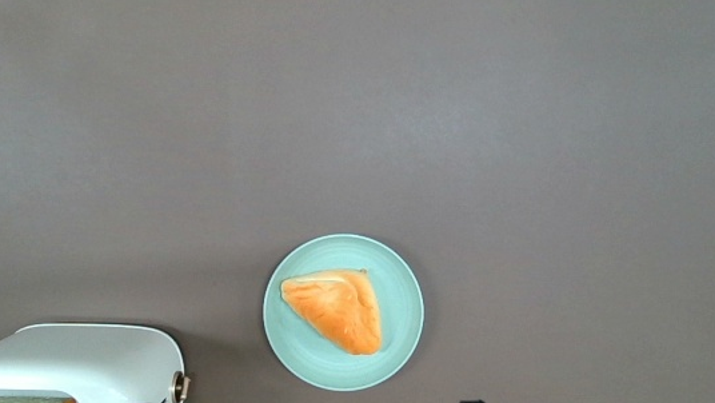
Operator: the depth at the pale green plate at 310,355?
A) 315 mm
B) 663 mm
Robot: B
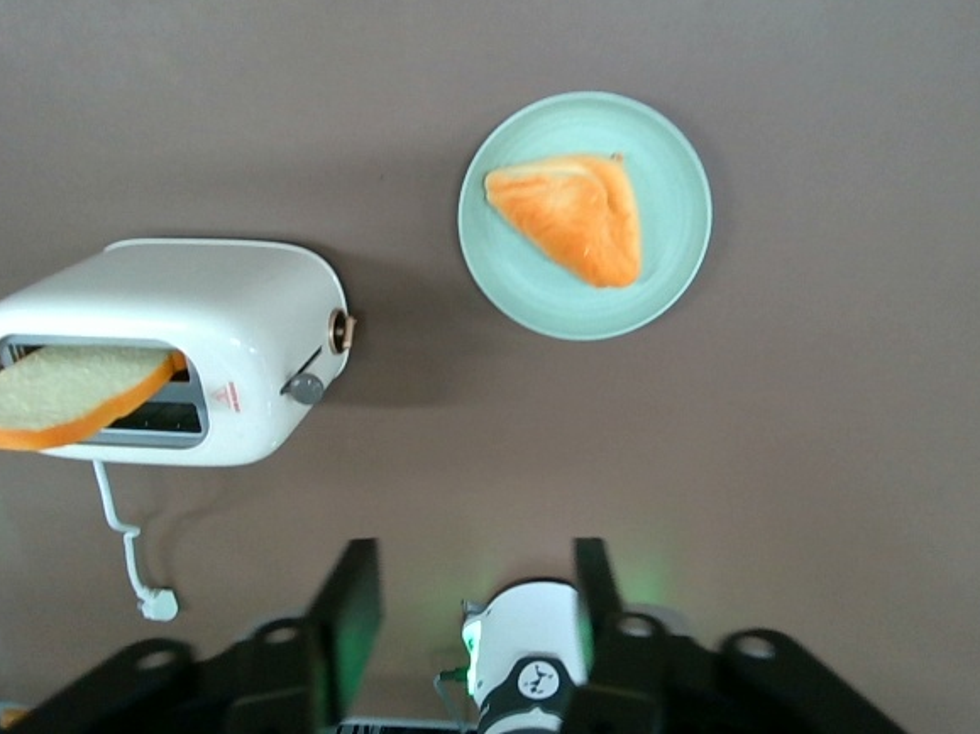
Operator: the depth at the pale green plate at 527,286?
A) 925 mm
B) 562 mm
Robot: B
